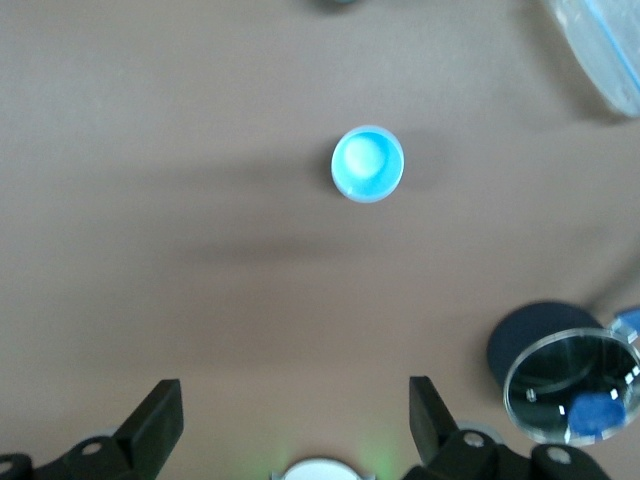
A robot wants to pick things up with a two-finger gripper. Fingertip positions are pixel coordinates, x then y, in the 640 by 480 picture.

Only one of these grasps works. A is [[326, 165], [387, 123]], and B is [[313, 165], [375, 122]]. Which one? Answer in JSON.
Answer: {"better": "A", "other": "slips"}

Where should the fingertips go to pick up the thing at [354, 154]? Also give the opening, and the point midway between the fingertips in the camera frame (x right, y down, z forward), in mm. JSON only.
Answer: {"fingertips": [[332, 145], [405, 151]], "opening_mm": 88, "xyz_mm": [56, -114, 473]}

